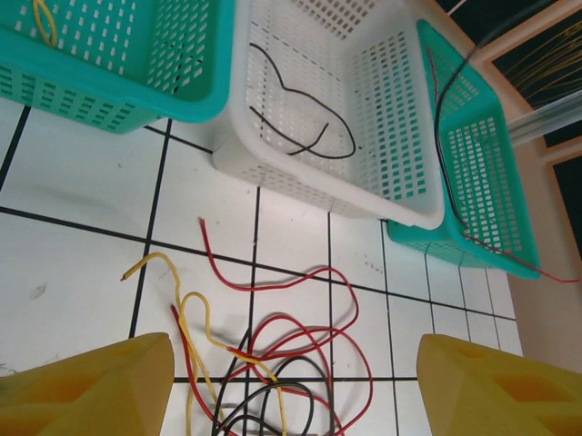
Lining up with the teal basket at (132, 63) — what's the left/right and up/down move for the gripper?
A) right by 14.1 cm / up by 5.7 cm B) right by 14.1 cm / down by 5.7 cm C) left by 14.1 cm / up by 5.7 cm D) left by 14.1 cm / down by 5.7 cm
C

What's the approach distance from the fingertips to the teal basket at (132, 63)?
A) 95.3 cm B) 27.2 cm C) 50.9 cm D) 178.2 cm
B

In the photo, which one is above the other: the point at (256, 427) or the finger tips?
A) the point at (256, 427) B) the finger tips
B

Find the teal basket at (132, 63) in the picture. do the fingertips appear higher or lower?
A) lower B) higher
A

